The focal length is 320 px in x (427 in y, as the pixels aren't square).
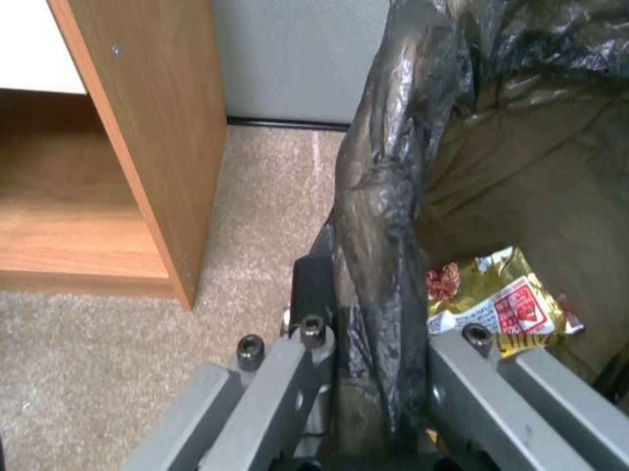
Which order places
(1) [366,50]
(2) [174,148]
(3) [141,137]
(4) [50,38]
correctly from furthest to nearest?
1. (1) [366,50]
2. (2) [174,148]
3. (3) [141,137]
4. (4) [50,38]

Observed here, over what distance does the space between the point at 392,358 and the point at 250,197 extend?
0.544 m

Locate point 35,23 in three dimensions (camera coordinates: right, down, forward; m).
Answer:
(-0.212, -0.120, 0.241)

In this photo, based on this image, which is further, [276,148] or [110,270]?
[276,148]

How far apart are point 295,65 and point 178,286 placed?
361mm

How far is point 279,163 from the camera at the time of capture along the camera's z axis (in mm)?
651

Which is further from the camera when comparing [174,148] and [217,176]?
[217,176]

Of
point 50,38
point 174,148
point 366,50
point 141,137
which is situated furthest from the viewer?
point 366,50

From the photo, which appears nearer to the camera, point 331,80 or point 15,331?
point 15,331

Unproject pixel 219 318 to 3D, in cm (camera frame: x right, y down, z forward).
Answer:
(-14.8, 9.7, 50.0)

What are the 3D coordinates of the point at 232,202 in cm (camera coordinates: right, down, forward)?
(-15.3, -4.7, 60.0)

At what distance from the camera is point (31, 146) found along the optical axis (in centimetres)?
53.3

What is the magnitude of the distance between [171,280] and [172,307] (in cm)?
7.5

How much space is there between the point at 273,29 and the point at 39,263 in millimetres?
445

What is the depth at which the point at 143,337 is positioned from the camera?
0.481 meters

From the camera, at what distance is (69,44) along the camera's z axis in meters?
0.244

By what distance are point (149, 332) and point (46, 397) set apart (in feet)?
0.450

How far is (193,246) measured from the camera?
49.8cm

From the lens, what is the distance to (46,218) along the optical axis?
0.476 metres

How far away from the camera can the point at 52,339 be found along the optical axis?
0.468 metres

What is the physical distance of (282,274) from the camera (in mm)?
538

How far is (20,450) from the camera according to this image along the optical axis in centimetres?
40.3

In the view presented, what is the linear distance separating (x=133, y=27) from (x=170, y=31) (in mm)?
89
